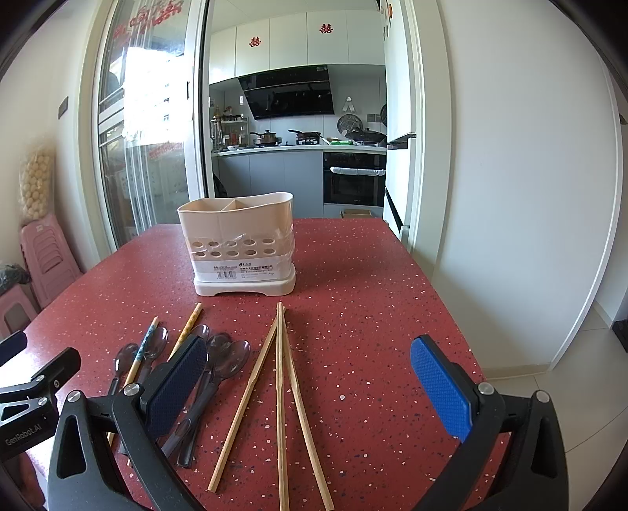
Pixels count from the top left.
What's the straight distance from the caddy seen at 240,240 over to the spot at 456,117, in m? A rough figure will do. 0.52 m or so.
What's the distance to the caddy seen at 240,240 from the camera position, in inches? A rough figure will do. I'd estimate 12 in.
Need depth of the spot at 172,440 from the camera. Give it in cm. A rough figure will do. The spot at 172,440 sits about 14 cm away.
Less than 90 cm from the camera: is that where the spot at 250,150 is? nope
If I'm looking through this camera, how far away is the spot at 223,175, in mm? Somewhere near 2154 mm.
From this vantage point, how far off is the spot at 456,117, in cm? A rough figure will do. I'd say 38 cm.
